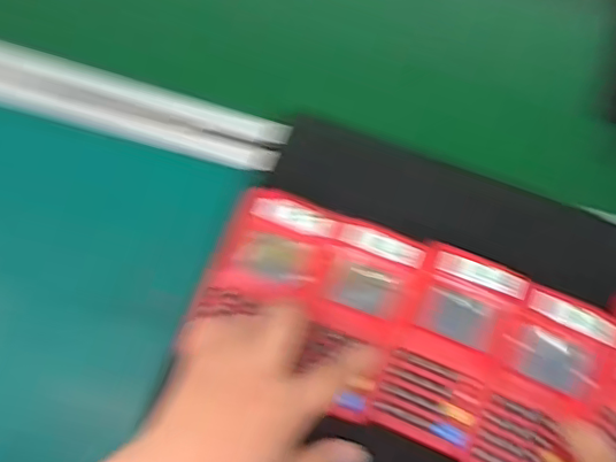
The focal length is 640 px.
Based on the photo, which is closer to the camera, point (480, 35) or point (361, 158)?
point (361, 158)

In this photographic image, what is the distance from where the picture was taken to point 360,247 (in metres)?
0.417

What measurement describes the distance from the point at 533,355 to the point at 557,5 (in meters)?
0.530

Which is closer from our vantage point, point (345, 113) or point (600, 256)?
point (600, 256)

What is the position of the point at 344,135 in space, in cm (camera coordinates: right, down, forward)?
(2.7, -7.1, 47.7)

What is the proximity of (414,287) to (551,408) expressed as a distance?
10.7 cm

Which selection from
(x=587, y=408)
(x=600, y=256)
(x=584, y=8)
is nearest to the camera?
(x=587, y=408)

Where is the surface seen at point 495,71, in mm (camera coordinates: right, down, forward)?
(236, -200, 809)

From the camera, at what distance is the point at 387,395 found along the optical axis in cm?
39.4

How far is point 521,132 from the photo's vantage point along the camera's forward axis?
816 mm

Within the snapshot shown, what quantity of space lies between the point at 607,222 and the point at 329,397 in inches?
9.19

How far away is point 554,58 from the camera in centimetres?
78.2

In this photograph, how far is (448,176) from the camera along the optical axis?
480mm

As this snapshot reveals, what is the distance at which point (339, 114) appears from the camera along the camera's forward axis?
84.8cm

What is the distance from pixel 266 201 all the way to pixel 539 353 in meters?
0.197

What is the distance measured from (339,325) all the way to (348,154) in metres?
0.142

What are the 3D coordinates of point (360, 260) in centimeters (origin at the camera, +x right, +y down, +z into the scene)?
(3.4, 1.9, 41.3)

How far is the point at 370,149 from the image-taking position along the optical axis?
1.579 ft

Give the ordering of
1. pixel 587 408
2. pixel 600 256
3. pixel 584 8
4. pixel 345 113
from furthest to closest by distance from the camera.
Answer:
1. pixel 345 113
2. pixel 584 8
3. pixel 600 256
4. pixel 587 408

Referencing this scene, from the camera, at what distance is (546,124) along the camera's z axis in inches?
31.50

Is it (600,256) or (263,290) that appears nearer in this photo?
(263,290)

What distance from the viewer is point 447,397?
0.389 meters

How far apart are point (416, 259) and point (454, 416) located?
99 mm
